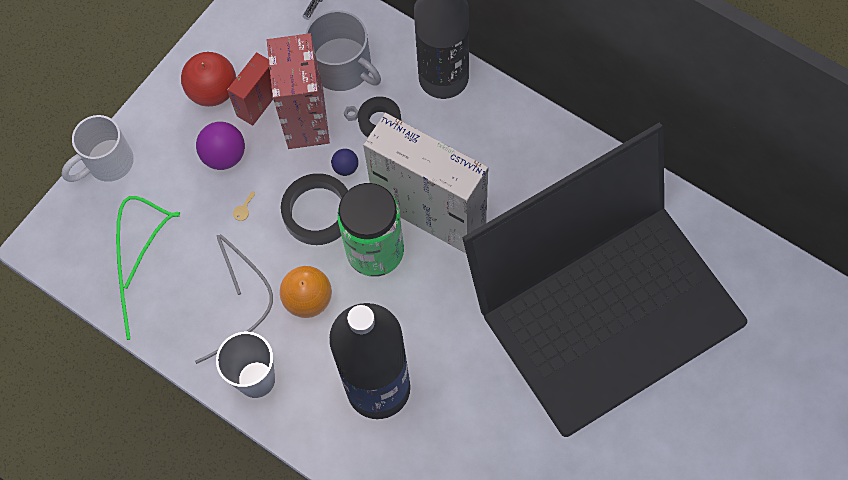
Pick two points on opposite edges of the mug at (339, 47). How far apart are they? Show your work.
True span: about 11.7 cm
Endpoints: (329, 11), (352, 87)
Span in pixels = sqrt((352 - 329)^2 + (87 - 11)^2) = 79 px
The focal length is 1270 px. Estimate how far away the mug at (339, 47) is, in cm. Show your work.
Depth = focal length * true span / span in pixels = 1270 * 11.7 / 79 = 188.1 cm
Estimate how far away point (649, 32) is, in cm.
176.0
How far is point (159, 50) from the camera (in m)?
3.003
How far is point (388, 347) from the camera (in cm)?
149.3
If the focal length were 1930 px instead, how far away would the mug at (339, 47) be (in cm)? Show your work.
Depth = focal length * true span / span in pixels = 1930 * 11.7 / 79 = 285.8 cm
